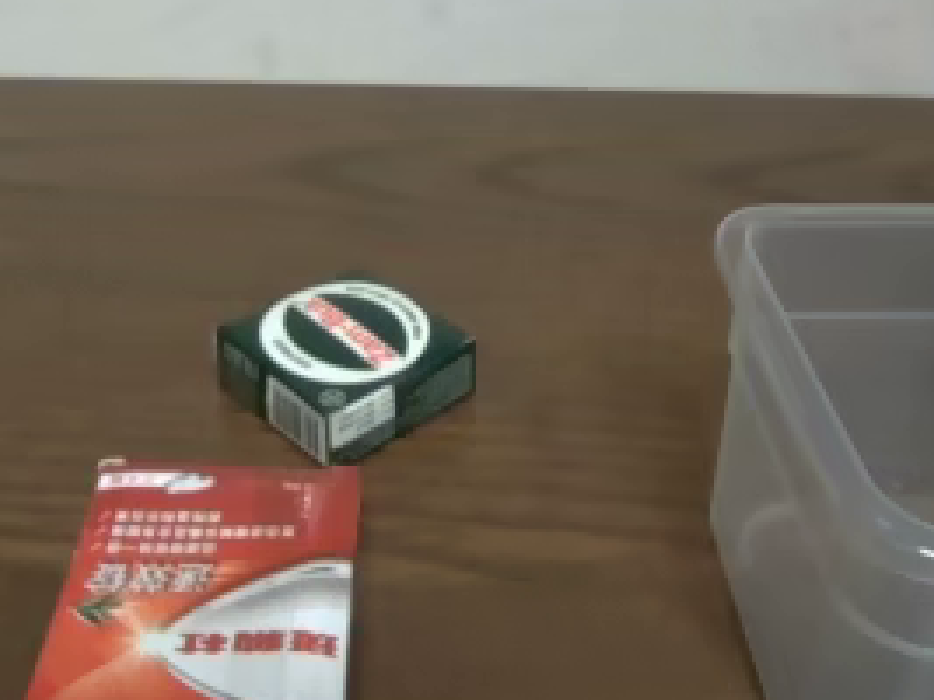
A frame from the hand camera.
To pick up the dark green Zam-Buk box located at x=341, y=362, how wide is it across?

It's about 6.9 cm across.

i need the depth for the dark green Zam-Buk box located at x=341, y=362

Depth: 36.3 cm.

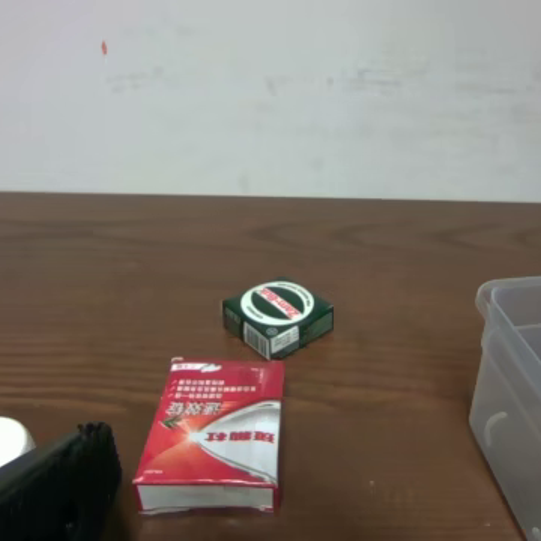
To pick up the red box located at x=211, y=451, how wide is it across?

It's about 6.9 cm across.

i need the depth for the dark green Zam-Buk box located at x=278, y=316

Depth: 36.2 cm.

